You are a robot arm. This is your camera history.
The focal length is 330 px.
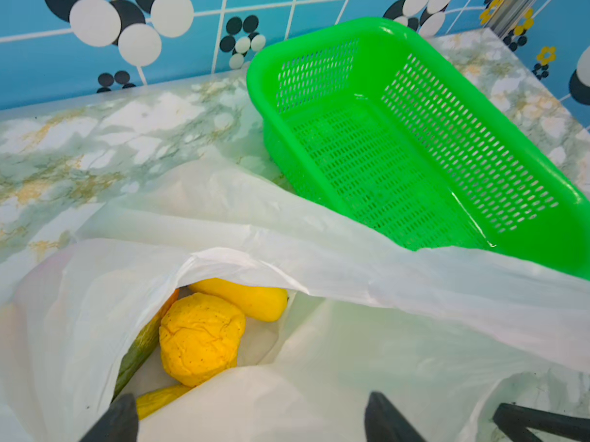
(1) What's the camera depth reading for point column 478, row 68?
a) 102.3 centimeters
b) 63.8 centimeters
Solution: b
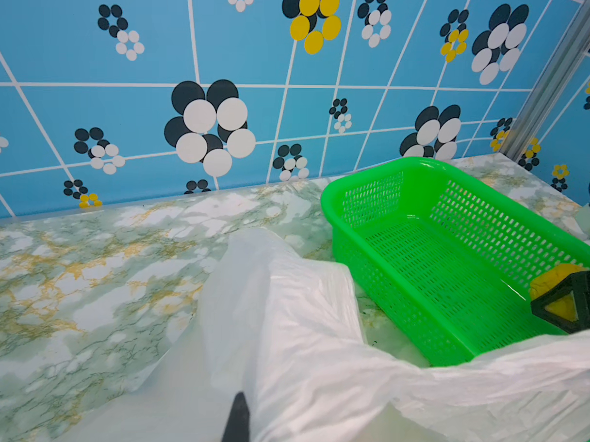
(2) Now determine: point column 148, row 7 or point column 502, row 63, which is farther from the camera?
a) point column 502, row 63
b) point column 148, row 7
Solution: a
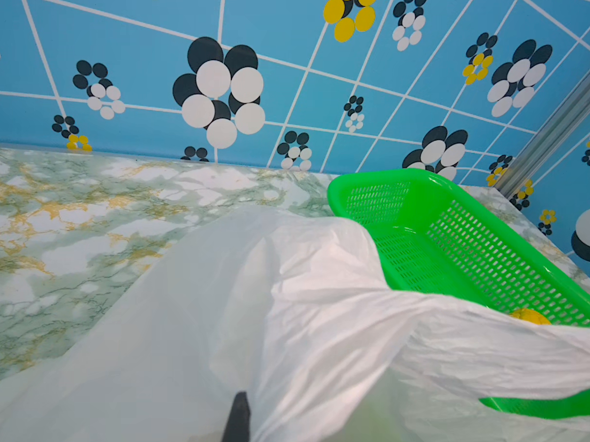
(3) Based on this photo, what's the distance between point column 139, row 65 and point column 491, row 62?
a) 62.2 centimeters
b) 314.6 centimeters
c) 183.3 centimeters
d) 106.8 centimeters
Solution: a
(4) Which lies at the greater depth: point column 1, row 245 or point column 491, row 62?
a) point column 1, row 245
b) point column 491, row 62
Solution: b
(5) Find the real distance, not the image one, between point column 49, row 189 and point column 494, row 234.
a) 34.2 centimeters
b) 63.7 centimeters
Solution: b
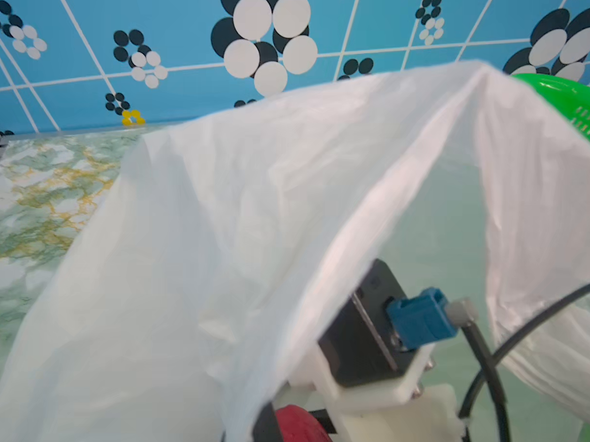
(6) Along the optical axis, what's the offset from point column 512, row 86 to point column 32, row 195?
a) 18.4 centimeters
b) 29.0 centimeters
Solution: b
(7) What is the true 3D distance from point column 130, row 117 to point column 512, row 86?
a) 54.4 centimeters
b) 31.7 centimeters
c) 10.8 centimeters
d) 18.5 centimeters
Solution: a
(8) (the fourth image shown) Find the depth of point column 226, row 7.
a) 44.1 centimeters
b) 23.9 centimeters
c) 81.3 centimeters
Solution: a
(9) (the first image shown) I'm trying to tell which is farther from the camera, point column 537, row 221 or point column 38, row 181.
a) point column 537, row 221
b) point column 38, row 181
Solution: a
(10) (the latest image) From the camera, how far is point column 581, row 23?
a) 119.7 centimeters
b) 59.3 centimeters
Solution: b
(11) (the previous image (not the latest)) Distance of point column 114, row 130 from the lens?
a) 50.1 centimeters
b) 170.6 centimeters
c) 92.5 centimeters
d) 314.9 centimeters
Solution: a
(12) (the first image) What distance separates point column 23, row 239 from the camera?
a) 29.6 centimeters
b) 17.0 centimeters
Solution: a
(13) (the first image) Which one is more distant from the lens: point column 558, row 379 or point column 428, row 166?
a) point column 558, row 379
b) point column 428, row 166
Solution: b
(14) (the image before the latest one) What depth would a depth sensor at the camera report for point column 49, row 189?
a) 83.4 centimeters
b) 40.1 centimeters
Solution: b
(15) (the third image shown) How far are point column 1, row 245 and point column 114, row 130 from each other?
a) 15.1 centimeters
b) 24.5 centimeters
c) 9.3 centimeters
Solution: b
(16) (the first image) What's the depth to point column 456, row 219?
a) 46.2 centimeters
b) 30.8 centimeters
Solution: a
